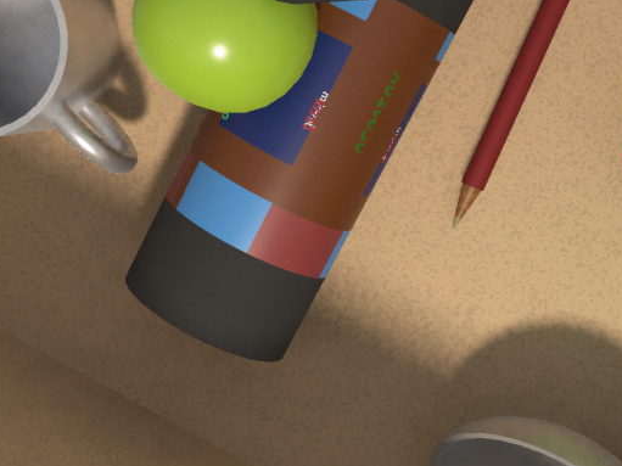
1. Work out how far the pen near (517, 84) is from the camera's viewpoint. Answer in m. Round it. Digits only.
0.46
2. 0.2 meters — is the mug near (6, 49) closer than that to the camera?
no
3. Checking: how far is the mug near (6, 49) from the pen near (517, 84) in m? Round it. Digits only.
0.23
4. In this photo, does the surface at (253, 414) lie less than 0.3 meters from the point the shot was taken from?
no
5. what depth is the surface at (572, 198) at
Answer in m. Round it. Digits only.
0.48
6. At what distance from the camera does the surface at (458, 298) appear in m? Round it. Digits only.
0.49
